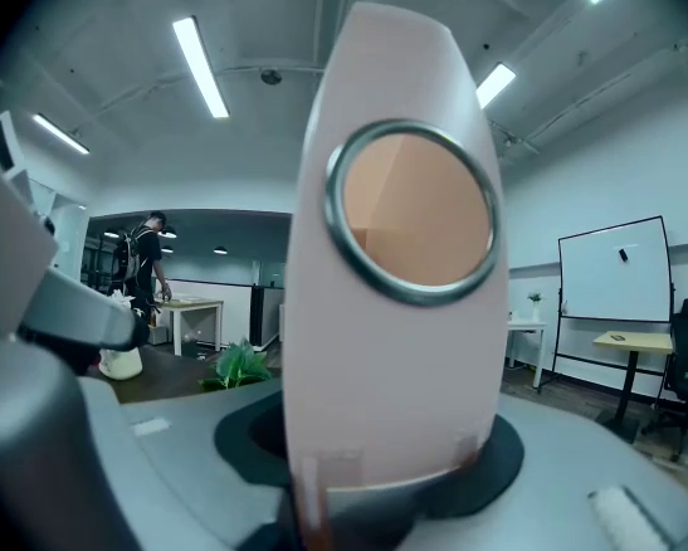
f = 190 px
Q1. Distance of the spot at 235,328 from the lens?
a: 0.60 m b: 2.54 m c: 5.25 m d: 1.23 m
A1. b

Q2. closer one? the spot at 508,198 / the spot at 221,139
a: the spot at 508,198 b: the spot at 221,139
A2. a

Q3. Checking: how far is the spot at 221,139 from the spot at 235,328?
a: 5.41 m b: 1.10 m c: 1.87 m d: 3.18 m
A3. d

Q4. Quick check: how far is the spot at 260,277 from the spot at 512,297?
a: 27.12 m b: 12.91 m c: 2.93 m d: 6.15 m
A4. d

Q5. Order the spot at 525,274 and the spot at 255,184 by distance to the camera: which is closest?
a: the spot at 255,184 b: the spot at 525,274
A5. b

